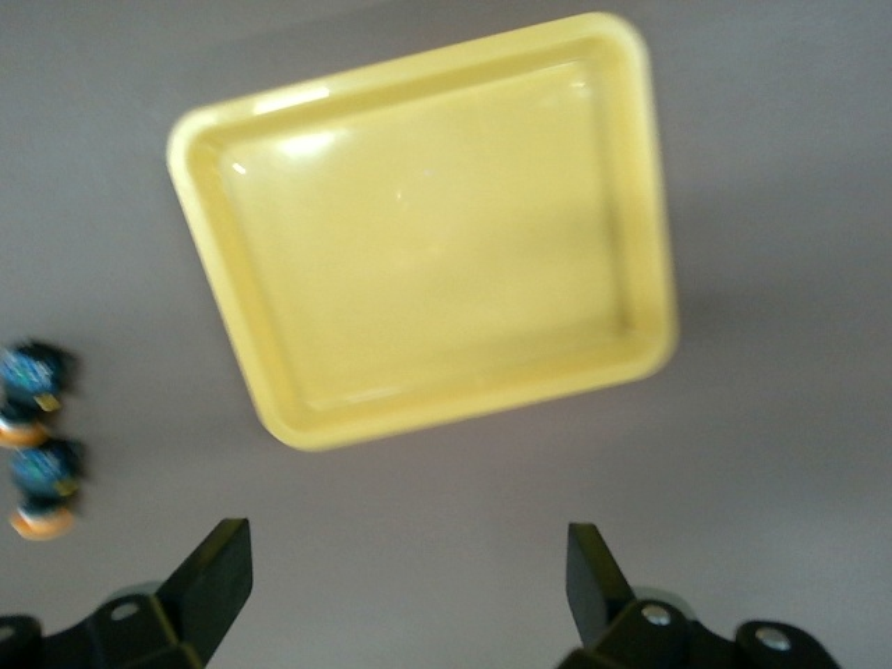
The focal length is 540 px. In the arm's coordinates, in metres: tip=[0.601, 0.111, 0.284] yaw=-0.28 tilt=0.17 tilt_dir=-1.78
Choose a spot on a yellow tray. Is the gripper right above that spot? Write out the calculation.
Yellow tray: at (418, 82)
Going straight down, the gripper lands at: (428, 312)
Error right in the picture ≈ -0.003 m
Error up in the picture ≈ 0.169 m
Picture right, in the arm's axes = (cos(yaw), sin(yaw)) = (cos(-0.28), sin(-0.28)) = (0.961, -0.276)
Picture up, in the arm's axes = (-sin(yaw), cos(yaw)) = (0.276, 0.961)
Move = error right * picture right + error up * picture up = -0.003 * (0.961, -0.276) + 0.169 * (0.276, 0.961) = (0.044, 0.163) m
Goal = tip + move = (0.601, 0.111) + (0.044, 0.163) = (0.645, 0.274) m
Distance to move = sqrt(0.044^2 + 0.163^2) = 0.169 m
Lined up (within 0.02 m)? 0.169 >= 0.02, so no
